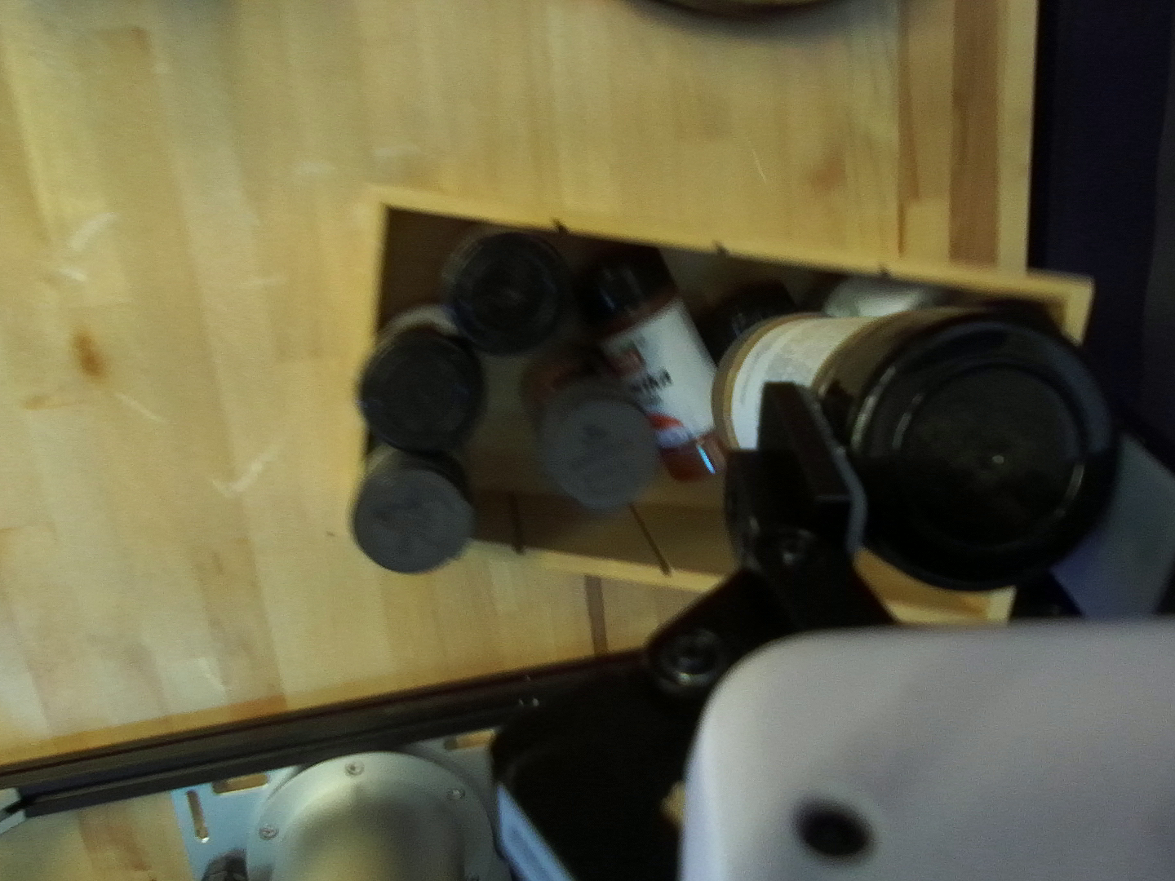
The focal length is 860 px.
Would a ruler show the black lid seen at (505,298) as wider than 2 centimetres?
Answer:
yep
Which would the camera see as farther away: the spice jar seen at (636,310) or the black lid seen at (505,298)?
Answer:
the spice jar
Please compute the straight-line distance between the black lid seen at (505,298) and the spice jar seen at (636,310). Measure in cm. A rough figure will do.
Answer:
9 centimetres
